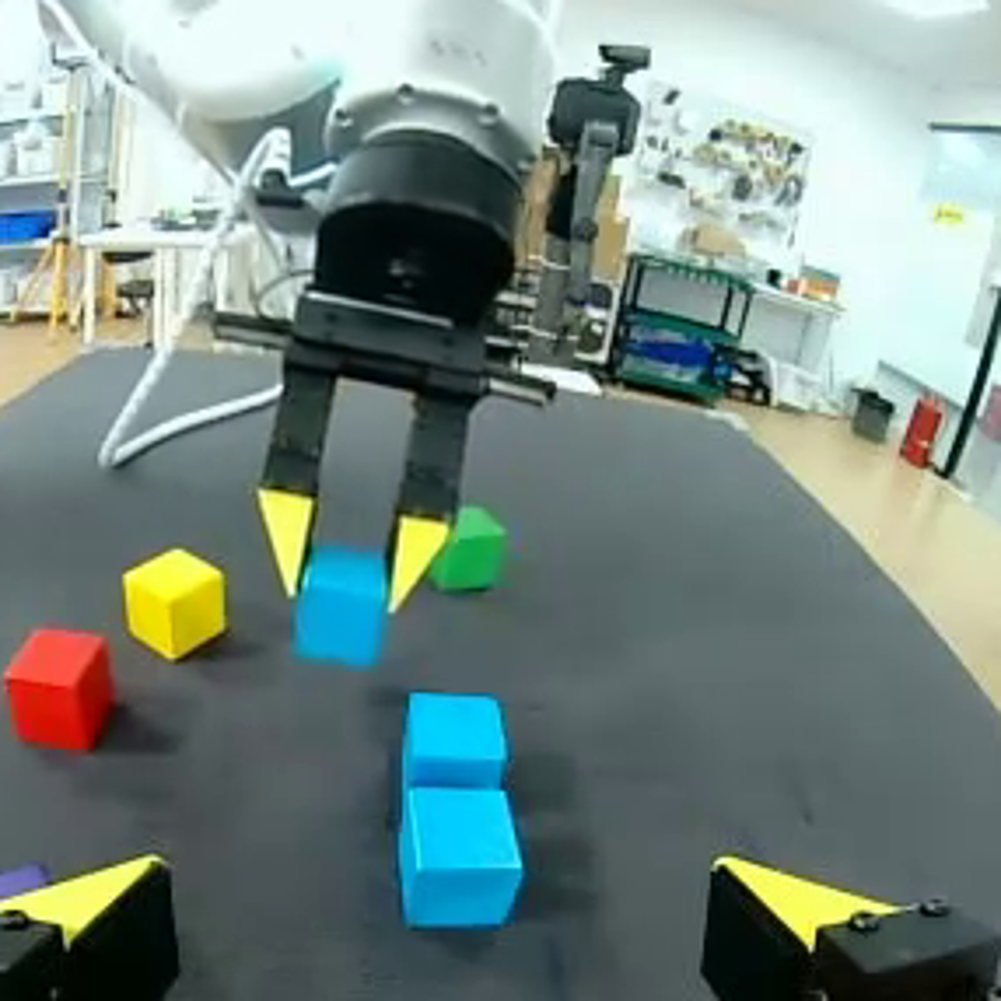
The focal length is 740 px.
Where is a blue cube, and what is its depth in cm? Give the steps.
Location: (456, 838)
Opposite edges: (400, 857), (519, 857)
Apparent size = 519 - 400 = 119 px
Physical size ≈ 3.2 cm
Distance = focal length · physical size / apparent size = 740 · 3.2 / 119 = 19.9 cm
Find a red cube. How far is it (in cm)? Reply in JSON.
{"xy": [61, 673], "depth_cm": 22.3}
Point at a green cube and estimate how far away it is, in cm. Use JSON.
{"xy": [470, 558], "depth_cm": 35.5}
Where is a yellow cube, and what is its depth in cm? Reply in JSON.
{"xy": [176, 593], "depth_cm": 27.4}
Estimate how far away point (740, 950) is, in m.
0.087
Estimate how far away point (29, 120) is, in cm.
311.8
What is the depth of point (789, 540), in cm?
49.4
